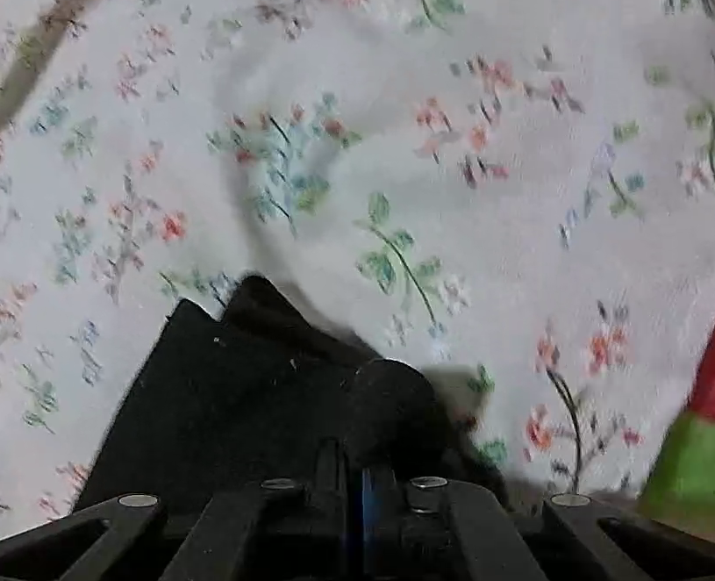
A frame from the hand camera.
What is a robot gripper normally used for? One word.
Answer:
Grasping
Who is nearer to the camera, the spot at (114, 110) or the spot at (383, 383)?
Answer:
The spot at (383, 383) is nearer.
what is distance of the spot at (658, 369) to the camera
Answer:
Close to 5.2 inches.
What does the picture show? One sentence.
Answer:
A dark gripper is over a bunched black cloth lying on white fabric with a floral print, with a red and green item at the right edge.
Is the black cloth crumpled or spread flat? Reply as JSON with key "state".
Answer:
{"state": "crumpled"}
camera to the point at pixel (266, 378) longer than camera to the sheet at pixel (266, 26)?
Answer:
nope
